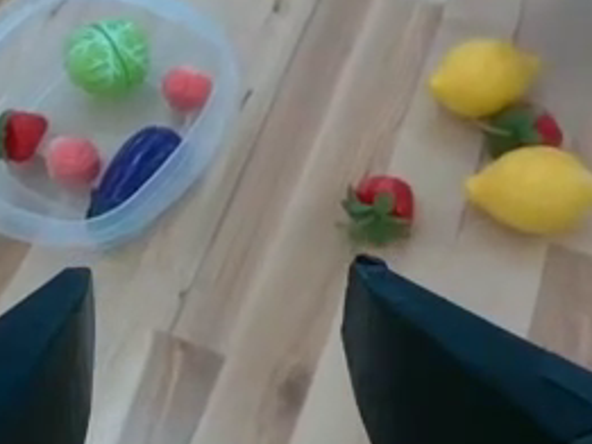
Along the viewing direction, how far away is the surface at (259, 62)? Tell me briefly.
The camera is separated from the surface at (259, 62) by 46.9 centimeters.
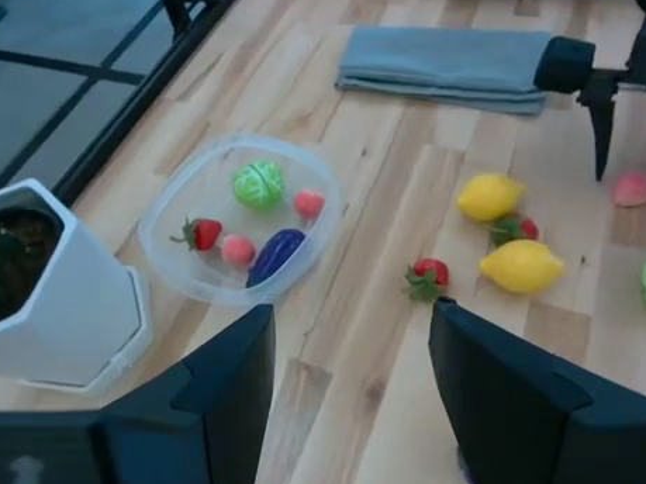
Along the viewing direction, how far away is the surface at (23, 52)? Tell me briefly.
The camera is separated from the surface at (23, 52) by 239.8 centimeters.
